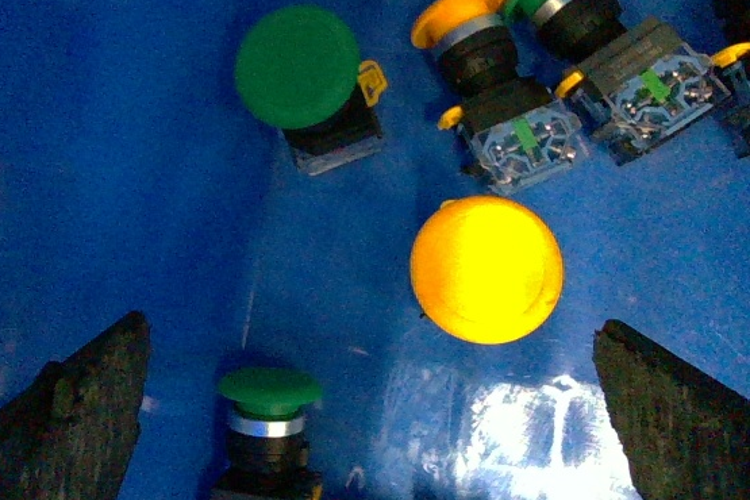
- Compare the depth of the yellow button at x=487, y=270 and the green button at x=270, y=402. Which is farther?
- the green button
- how far the green button at x=270, y=402 from the yellow button at x=487, y=270
Round it.
- roughly 0.09 m
- Measure the width of the yellow button at x=487, y=270 from the image. Round it.
- roughly 0.04 m
